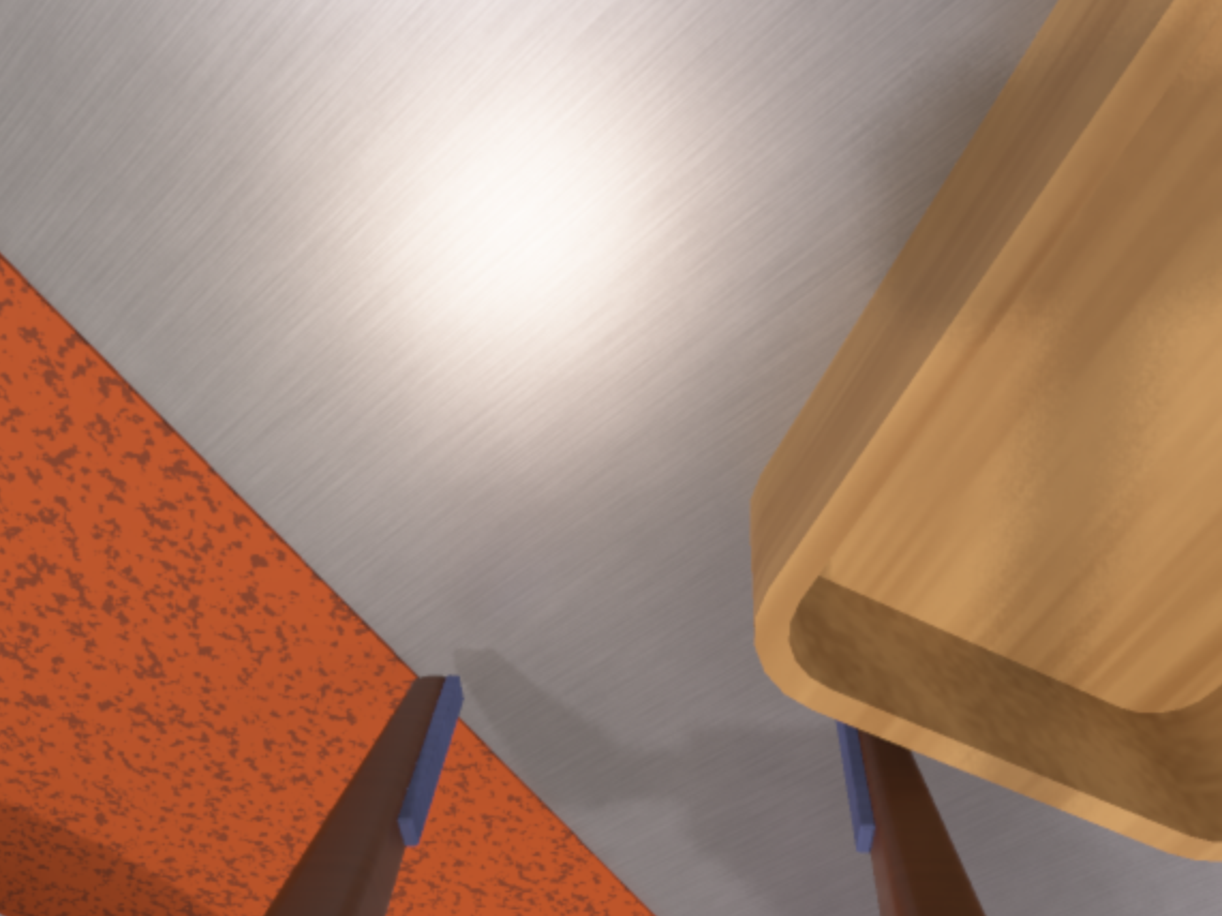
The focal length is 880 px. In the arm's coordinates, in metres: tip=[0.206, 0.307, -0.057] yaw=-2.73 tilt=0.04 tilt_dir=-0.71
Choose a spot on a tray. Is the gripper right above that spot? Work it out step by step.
Tray: at (1163, 399)
Spot straight below the gripper: (651, 650)
Offset right in the image ≈ 0.080 m
Offset up in the image ≈ 0.056 m
Image right, in the arm's axes = (cos(yaw), sin(yaw)) = (cos(-2.73), sin(-2.73)) = (-0.916, -0.400)
Image up, in the arm's axes = (-sin(yaw), cos(yaw)) = (0.400, -0.916)
Move = offset right × image right + offset up × image up = 0.080 × (-0.916, -0.400) + 0.056 × (0.400, -0.916) = (-0.051, -0.083) m
Goal = tip + move = (0.206, 0.307) + (-0.051, -0.083) = (0.155, 0.224) m
Distance to move = √((-0.051)² + (-0.083)²) = 0.097 m
Lined up (within 0.02 m)? 0.097 ≥ 0.02, so no
